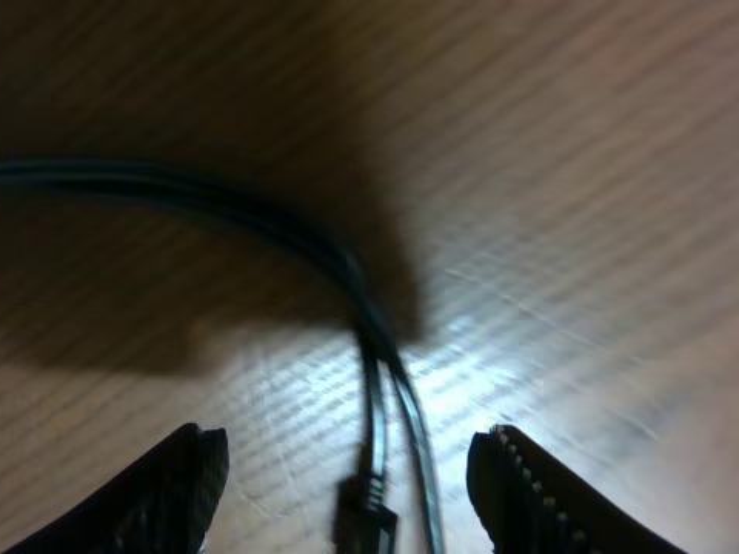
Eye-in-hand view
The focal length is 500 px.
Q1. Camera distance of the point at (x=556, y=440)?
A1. About 0.13 meters.

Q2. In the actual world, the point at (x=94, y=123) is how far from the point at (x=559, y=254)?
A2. My estimate is 0.10 meters.

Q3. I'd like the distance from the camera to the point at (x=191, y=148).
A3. About 0.10 meters from the camera.

